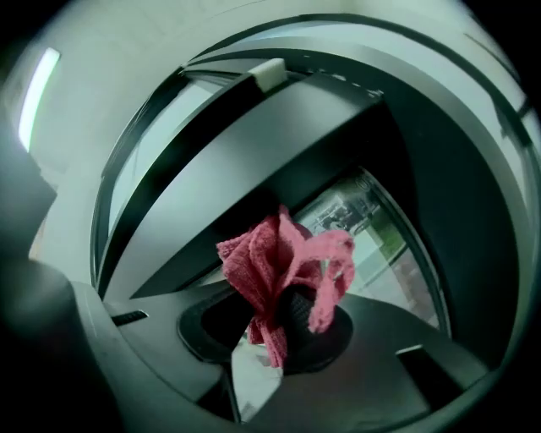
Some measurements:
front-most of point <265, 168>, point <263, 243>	point <265, 168>
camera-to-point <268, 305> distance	8.6 centimetres
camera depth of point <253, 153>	6.5 centimetres
